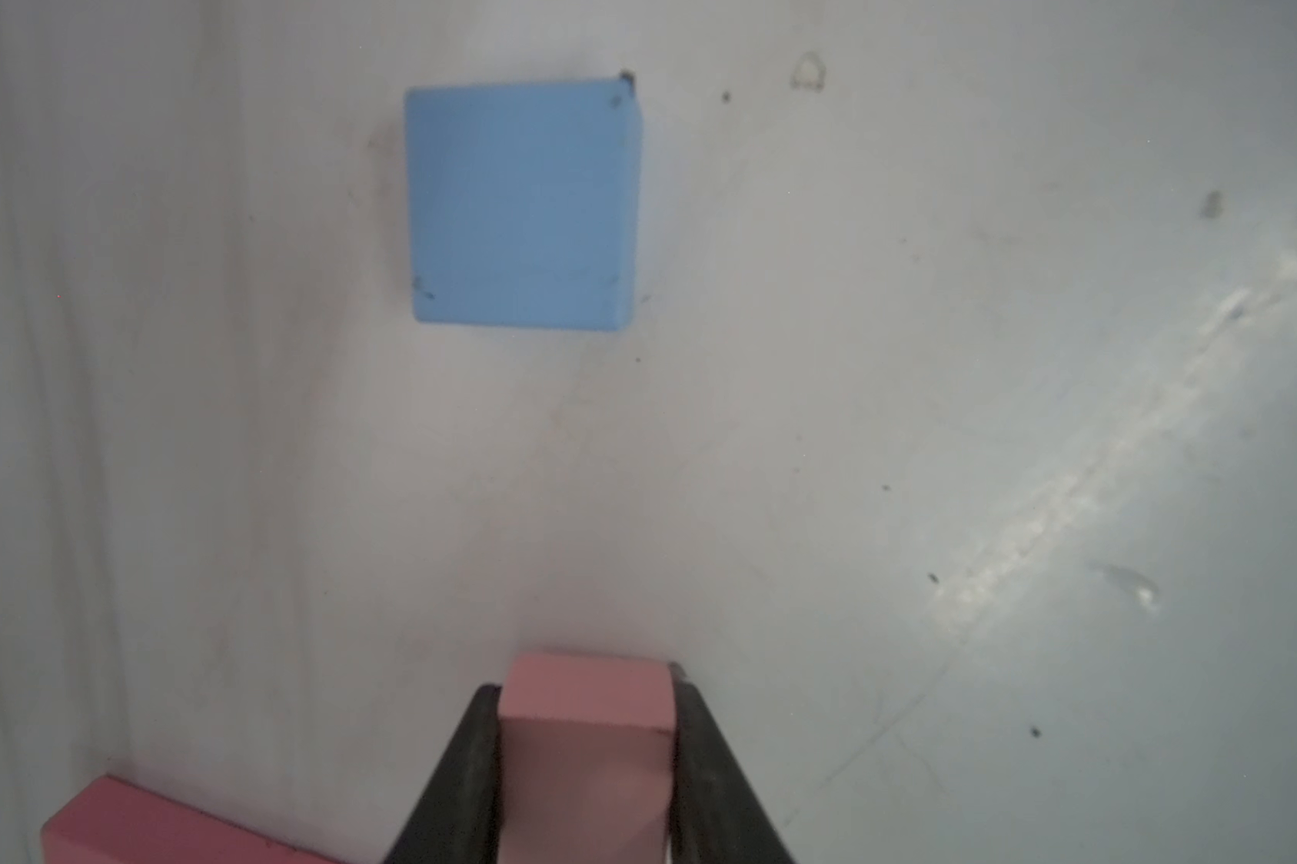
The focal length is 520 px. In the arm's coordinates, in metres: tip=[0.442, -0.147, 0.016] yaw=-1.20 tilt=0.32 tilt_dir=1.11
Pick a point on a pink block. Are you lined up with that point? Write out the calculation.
Pink block: at (582, 729)
Spot straight below the gripper: (587, 717)
Gap right in the image ≈ 0.002 m
Gap up in the image ≈ 0.009 m, after correcting for the viewing angle (in raw pixels, the point is below the landing spot)
Image right, in the arm's axes = (cos(yaw), sin(yaw)) = (cos(-1.20), sin(-1.20)) = (0.362, -0.932)
Image up, in the arm's axes = (-sin(yaw), cos(yaw)) = (0.932, 0.362)
Move = gap right × image right + gap up × image up = 0.002 × (0.362, -0.932) + 0.009 × (0.932, 0.362) = (0.009, 0.001) m
Target = tip + move = (0.442, -0.147) + (0.009, 0.001) = (0.451, -0.146) m
Distance to move = √(0.009² + 0.001²) = 0.009 m
Lined up (within 0.02 m)? 0.009 < 0.02, so yes
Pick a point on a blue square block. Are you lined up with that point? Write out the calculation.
Blue square block: at (523, 207)
Spot straight below the gripper: (587, 717)
Gap right in the image ≈ -0.006 m
Gap up in the image ≈ 0.081 m
Image right, in the arm's axes = (cos(yaw), sin(yaw)) = (cos(-1.20), sin(-1.20)) = (0.362, -0.932)
Image up, in the arm's axes = (-sin(yaw), cos(yaw)) = (0.932, 0.362)
Move = gap right × image right + gap up × image up = -0.006 × (0.362, -0.932) + 0.081 × (0.932, 0.362) = (0.073, 0.035) m
Target = tip + move = (0.442, -0.147) + (0.073, 0.035) = (0.515, -0.112) m
Distance to move = √(0.073² + 0.035²) = 0.081 m
Lined up (within 0.02 m)? 0.081 ≥ 0.02, so no
